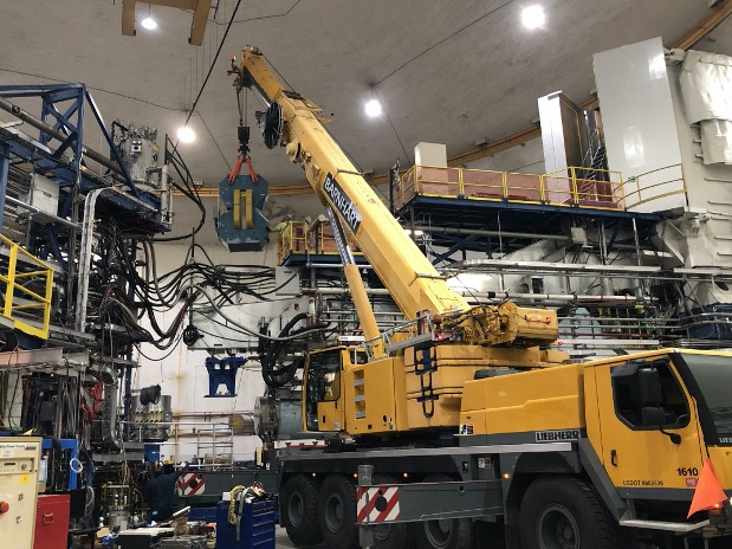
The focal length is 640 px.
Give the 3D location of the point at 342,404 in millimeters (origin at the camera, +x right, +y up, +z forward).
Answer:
(-377, -2051, 10142)

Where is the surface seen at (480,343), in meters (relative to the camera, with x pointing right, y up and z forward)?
(1.44, -0.87, 8.12)

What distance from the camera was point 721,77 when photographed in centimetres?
1856

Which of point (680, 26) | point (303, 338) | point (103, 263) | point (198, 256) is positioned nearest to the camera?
point (103, 263)

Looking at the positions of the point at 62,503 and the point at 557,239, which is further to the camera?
the point at 557,239

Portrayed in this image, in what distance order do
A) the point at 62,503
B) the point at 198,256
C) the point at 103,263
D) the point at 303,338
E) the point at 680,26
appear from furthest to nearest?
the point at 198,256 > the point at 680,26 > the point at 303,338 > the point at 103,263 > the point at 62,503

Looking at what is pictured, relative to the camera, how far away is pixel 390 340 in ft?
31.1

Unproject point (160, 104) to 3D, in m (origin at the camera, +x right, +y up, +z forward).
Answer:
(-7.38, 6.09, 22.79)

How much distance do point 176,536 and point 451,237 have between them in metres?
12.1

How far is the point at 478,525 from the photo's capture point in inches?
297

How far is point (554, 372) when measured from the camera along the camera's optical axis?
6727mm

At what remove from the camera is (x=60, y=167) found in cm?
1068

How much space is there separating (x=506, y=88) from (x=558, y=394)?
58.6 feet

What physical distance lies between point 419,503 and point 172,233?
24.8 meters

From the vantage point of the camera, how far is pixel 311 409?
1134 cm

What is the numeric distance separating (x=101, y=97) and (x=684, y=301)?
19644 mm

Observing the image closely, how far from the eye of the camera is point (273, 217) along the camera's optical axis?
28951mm

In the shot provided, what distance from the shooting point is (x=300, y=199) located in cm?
2828

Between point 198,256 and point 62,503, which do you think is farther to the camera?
point 198,256

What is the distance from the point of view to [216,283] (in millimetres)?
16331

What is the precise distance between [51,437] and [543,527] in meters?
7.09

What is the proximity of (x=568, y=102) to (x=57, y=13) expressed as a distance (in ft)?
51.5
